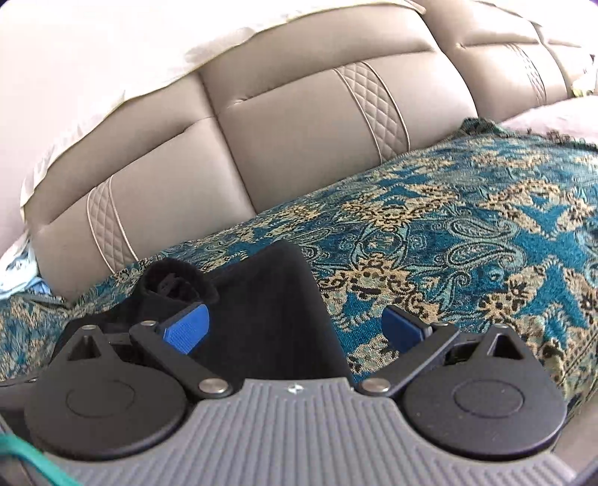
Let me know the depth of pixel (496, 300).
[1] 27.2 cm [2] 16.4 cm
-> 2
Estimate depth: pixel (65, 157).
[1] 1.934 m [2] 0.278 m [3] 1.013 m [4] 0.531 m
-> 4
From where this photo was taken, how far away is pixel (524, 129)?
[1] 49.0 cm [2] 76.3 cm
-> 1
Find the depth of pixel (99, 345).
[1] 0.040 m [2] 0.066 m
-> 2
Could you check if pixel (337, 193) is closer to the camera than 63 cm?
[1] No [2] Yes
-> 2
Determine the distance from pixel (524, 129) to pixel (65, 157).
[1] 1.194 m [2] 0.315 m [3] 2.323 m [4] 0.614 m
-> 1
